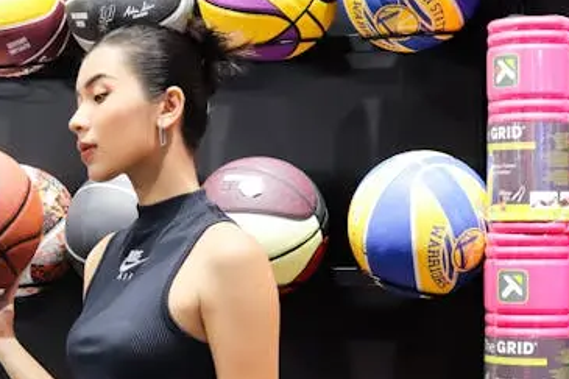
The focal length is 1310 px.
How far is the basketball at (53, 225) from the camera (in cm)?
310.5
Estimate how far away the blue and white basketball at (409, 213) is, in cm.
271.1
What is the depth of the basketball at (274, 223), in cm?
283.2
